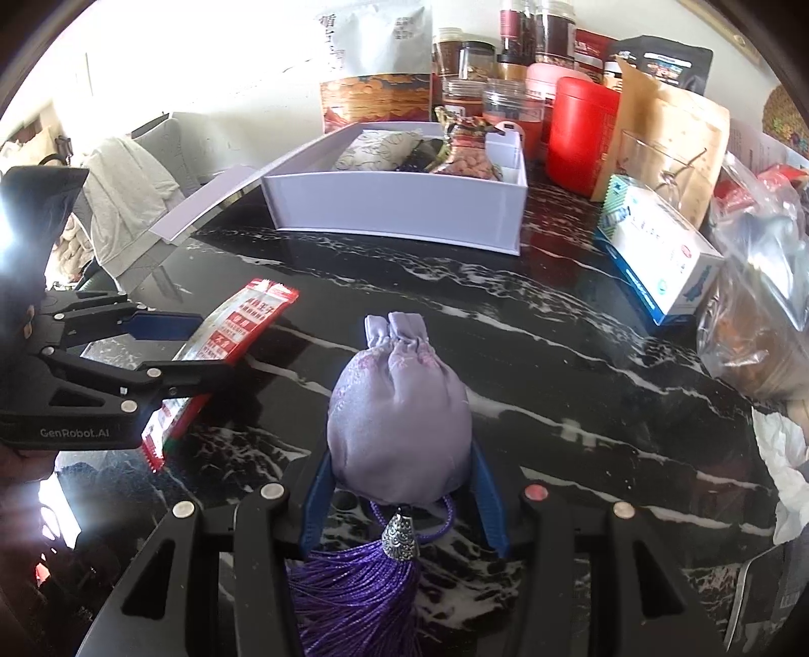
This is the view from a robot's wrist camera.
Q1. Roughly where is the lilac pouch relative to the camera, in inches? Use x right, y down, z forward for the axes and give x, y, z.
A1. 0.0, 0.9, 3.9

